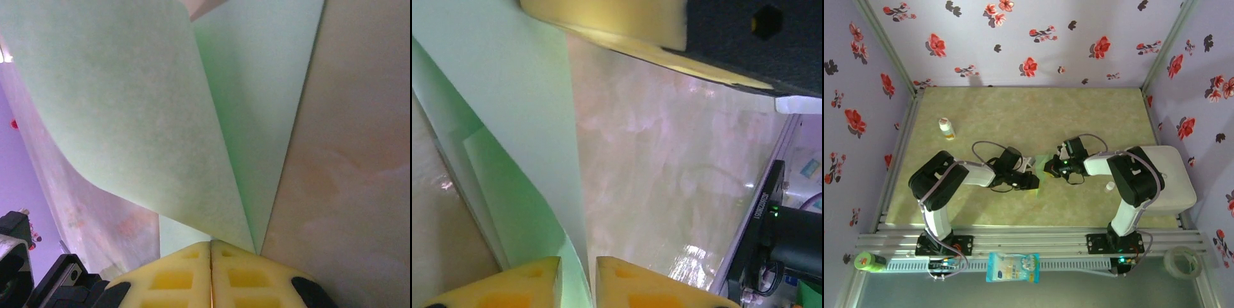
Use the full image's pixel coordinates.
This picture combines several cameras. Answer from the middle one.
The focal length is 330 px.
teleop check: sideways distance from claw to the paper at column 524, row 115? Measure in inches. 0.6 inches left.
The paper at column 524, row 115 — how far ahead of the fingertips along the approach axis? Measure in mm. 9 millimetres.
